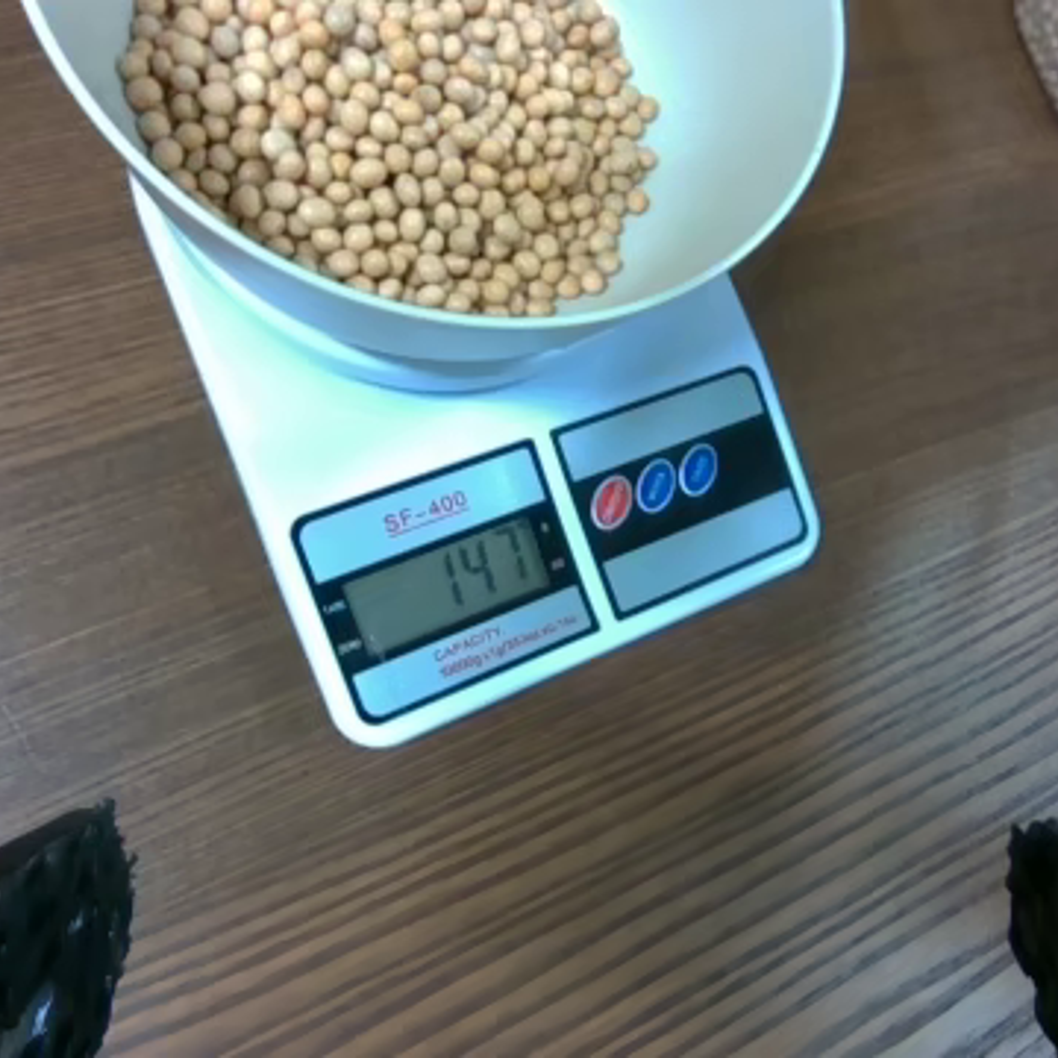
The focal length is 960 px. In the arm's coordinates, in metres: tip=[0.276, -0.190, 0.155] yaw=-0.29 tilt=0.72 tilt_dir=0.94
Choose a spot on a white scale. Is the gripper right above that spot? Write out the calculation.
White scale: pixel (509, 524)
Spot straight below the gripper: (411, 788)
Gap right in the image ≈ 0.021 m
Gap up in the image ≈ 0.070 m
Image right, in the arm's axes = (cos(yaw), sin(yaw)) = (cos(-0.29), sin(-0.29)) = (0.958, -0.286)
Image up, in the arm's axes = (-sin(yaw), cos(yaw)) = (0.286, 0.958)
Move = gap right × image right + gap up × image up = 0.021 × (0.958, -0.286) + 0.070 × (0.286, 0.958) = (0.040, 0.061) m
Goal = tip + move = (0.276, -0.190) + (0.040, 0.061) = (0.316, -0.129) m
Distance to move = √(0.040² + 0.061²) = 0.073 m
Lined up (within 0.02 m)? 0.073 ≥ 0.02, so no
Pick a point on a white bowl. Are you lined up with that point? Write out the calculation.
White bowl: pixel (739, 60)
Spot straight below the gripper: (411, 788)
Gap right in the image ≈ 0.064 m
Gap up in the image ≈ 0.180 m
Image right, in the arm's axes = (cos(yaw), sin(yaw)) = (cos(-0.29), sin(-0.29)) = (0.958, -0.286)
Image up, in the arm's axes = (-sin(yaw), cos(yaw)) = (0.286, 0.958)
Move = gap right × image right + gap up × image up = 0.064 × (0.958, -0.286) + 0.180 × (0.286, 0.958) = (0.113, 0.154) m
Goal = tip + move = (0.276, -0.190) + (0.113, 0.154) = (0.389, -0.036) m
Distance to move = √(0.113² + 0.154²) = 0.191 m
Lined up (within 0.02 m)? 0.191 ≥ 0.02, so no
